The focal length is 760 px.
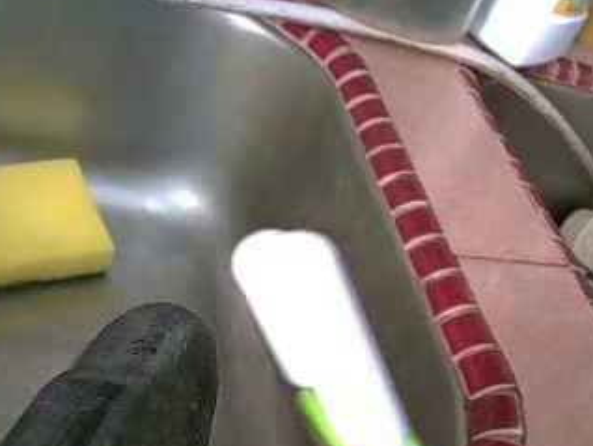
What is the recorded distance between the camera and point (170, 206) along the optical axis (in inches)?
18.69

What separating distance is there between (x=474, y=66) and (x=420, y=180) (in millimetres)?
140

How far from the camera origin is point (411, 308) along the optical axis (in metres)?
0.31

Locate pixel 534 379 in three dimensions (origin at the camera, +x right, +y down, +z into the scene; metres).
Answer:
(0.089, 0.059, 0.269)

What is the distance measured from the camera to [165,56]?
0.42m

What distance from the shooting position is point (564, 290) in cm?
31.7

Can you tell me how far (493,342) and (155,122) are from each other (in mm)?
253

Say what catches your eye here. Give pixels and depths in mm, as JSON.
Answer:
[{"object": "yellow sponge", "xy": [2, 226], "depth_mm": 421}]

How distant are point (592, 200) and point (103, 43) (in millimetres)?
387

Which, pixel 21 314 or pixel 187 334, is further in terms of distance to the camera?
pixel 21 314

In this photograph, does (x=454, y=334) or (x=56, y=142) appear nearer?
(x=454, y=334)

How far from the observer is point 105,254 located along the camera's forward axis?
1.431ft

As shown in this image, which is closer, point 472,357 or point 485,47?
point 472,357

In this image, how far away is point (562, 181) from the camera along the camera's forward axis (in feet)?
1.84

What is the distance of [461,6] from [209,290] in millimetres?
218

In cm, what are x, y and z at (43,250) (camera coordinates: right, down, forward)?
(-13.3, 1.6, 42.0)

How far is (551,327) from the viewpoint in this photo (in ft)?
0.97

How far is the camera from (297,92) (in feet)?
1.36
